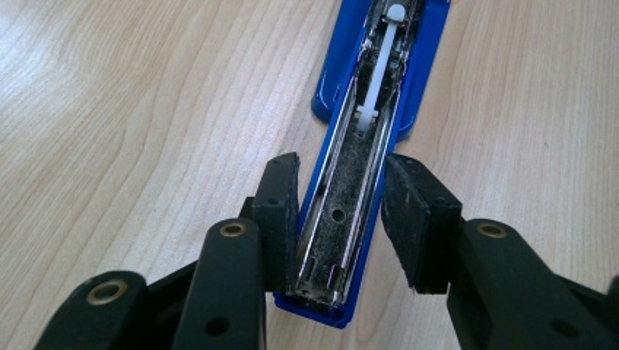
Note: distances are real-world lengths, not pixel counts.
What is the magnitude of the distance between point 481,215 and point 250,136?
0.112 metres

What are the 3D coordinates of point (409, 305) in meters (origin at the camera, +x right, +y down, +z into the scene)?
(0.041, 0.054, 0.130)

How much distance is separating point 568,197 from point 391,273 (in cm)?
9.6

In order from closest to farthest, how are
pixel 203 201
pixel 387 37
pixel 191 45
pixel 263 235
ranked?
pixel 263 235 → pixel 387 37 → pixel 203 201 → pixel 191 45

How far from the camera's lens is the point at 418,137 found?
0.154 m

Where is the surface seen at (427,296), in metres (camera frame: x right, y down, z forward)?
(0.049, 0.051, 0.131)

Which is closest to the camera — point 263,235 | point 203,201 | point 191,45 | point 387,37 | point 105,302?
point 105,302

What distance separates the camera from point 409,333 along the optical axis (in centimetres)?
12.7

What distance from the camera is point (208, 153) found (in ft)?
0.474

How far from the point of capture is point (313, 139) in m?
0.150

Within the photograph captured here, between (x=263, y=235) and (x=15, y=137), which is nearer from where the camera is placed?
(x=263, y=235)

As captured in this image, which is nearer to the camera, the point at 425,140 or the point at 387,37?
the point at 387,37

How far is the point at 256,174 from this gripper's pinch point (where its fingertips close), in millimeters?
45

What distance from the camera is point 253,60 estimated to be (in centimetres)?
16.2

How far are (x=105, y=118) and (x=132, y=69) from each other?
0.094 ft

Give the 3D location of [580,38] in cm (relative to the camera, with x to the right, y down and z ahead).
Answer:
(15.6, -7.9, 18.2)

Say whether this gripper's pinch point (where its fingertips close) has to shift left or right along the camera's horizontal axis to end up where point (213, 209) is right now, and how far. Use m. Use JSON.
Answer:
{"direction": "left", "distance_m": 0.051}

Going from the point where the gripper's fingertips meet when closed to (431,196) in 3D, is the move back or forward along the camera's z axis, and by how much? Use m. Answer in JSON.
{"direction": "back", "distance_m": 0.040}

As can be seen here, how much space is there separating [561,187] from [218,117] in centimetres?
16.8

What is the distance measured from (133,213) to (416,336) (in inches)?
5.03

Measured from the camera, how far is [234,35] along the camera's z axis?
0.166m

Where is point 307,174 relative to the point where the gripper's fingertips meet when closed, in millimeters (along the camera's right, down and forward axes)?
(-11, -8, 29)

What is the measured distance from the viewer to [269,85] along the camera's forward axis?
158 mm

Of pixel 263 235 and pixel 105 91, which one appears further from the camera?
pixel 105 91

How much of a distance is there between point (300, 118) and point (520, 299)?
119 mm

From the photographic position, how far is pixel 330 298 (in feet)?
0.284

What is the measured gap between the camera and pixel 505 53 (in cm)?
17.4
